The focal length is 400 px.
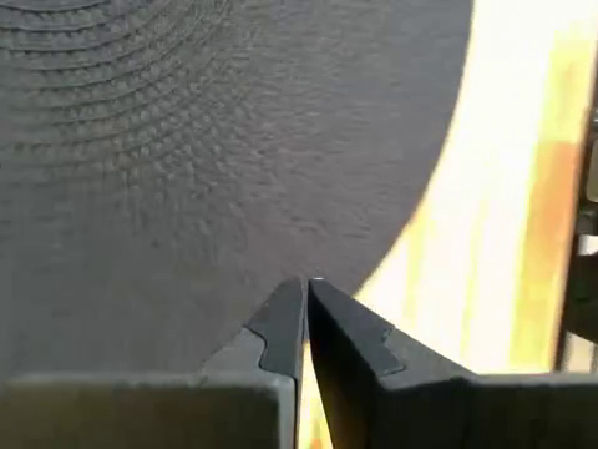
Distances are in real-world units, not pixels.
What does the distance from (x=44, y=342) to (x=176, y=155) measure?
2.91 inches

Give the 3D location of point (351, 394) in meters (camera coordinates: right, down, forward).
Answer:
(0.009, 0.029, 0.069)

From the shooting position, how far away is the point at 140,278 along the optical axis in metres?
0.136

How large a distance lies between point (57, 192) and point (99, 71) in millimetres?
40

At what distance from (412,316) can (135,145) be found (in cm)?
15.2

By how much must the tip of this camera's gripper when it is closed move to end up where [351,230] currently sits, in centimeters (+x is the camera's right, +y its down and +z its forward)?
(2.0, -1.8, 6.8)

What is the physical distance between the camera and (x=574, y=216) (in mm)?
269

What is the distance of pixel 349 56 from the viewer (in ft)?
0.551

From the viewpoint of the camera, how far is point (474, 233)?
0.223 m

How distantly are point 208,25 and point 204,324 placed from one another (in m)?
0.108

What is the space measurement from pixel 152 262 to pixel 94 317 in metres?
0.026

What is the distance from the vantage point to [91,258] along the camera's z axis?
0.127 meters

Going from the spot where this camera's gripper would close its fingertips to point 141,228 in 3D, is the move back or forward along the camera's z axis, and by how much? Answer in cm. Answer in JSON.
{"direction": "forward", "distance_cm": 2.4}

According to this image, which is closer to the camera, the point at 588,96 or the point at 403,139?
the point at 403,139

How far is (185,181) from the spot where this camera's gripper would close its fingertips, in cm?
6.3

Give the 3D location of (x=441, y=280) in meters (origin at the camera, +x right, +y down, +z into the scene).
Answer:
(0.074, 0.029, 0.214)

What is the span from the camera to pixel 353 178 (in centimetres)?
17.3

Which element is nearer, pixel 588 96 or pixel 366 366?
pixel 366 366

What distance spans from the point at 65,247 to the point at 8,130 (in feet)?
0.126

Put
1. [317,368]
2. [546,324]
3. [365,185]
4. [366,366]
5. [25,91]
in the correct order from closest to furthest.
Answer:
[366,366] < [317,368] < [25,91] < [365,185] < [546,324]

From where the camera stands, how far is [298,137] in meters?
0.160

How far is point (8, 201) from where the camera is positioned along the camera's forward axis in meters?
0.114

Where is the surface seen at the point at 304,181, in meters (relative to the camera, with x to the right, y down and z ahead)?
(0.002, -0.017, 0.163)

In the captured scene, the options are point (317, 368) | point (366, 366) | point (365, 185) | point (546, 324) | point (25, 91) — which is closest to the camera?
point (366, 366)

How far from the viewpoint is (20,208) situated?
0.116 m

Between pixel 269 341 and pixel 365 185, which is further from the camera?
pixel 365 185

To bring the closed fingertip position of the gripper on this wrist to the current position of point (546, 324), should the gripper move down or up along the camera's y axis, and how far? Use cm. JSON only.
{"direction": "down", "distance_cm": 4.4}
